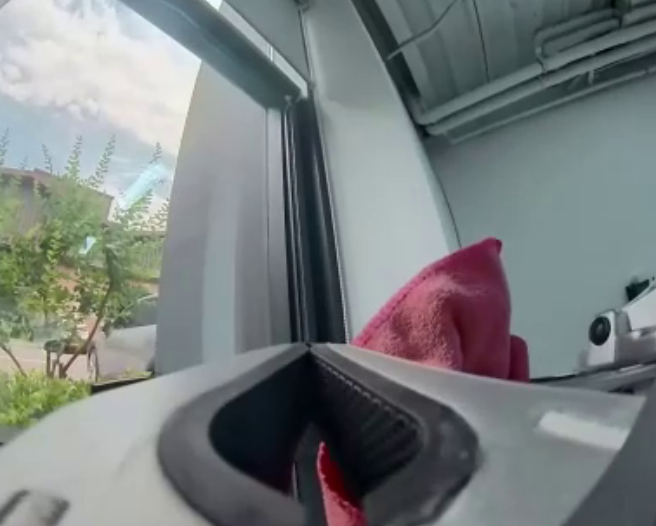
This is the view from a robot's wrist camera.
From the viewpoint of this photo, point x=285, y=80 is 58.9 cm away.
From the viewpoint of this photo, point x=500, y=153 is 169.0 cm away.
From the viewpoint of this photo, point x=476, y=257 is 12.3 cm away.
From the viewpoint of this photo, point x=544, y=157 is 152.7 cm away.
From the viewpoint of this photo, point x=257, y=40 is 47.3 cm away.
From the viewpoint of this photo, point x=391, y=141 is 53.0 cm away.
